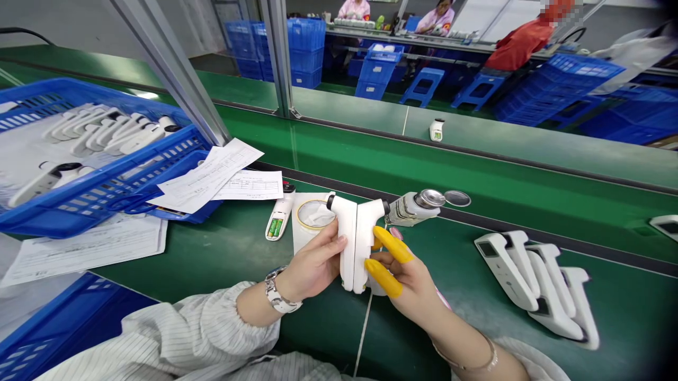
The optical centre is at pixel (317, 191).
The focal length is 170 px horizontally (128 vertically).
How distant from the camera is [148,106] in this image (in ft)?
1.496

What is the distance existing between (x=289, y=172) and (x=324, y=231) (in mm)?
271

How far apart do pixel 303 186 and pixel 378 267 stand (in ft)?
0.916

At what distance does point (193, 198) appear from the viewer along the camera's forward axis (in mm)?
304

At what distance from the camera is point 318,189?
0.397 meters

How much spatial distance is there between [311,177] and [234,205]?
0.199 m

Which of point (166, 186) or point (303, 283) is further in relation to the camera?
point (166, 186)

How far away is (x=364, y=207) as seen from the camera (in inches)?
8.71

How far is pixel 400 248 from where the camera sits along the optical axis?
0.191 metres

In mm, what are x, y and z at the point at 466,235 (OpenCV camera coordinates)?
(315, 123, 350)

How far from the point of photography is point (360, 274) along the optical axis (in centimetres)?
19.0

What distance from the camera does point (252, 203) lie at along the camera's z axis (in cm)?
36.2

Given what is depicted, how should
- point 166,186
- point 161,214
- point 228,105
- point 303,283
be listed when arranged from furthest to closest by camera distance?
point 228,105
point 166,186
point 161,214
point 303,283

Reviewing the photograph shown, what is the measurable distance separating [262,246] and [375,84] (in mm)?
2918

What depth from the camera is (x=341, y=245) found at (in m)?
0.196

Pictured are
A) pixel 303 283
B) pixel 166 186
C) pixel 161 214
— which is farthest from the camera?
pixel 166 186

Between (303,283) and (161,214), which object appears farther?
(161,214)

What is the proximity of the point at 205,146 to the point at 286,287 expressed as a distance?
462 mm

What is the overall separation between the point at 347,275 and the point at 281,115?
685 millimetres

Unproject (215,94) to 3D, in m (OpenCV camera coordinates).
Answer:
(-0.436, -0.545, 0.700)

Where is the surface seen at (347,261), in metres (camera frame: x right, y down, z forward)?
(0.035, 0.109, 0.197)

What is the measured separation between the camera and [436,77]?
2038 mm

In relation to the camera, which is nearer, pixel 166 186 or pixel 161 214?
pixel 161 214
